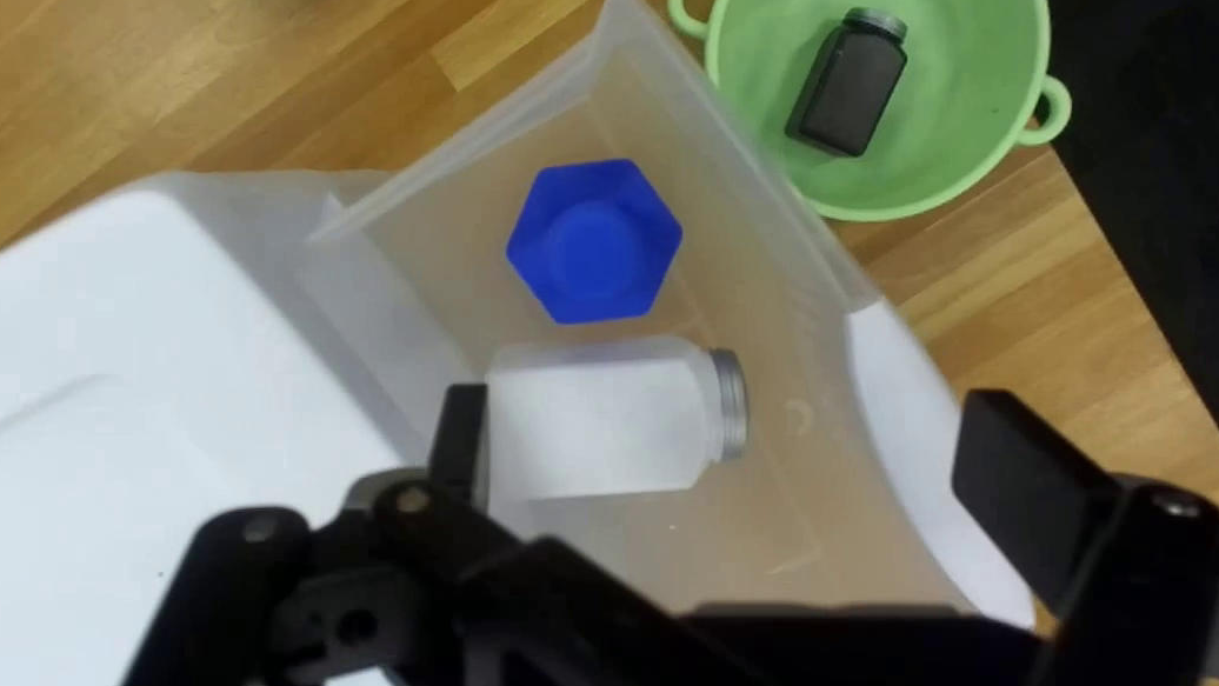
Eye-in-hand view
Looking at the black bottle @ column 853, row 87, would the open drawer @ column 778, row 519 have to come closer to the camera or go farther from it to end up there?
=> Farther
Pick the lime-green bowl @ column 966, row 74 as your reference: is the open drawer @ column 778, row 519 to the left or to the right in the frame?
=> Left
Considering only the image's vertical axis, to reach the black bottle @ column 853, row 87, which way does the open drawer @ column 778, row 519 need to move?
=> Up
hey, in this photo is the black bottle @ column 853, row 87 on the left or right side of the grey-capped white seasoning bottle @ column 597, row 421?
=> Right
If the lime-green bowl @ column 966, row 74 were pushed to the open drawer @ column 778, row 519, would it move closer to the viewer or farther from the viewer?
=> Closer
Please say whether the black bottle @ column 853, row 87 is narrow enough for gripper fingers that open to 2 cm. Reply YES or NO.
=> NO
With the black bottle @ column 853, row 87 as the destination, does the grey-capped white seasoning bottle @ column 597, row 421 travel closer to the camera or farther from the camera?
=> Farther
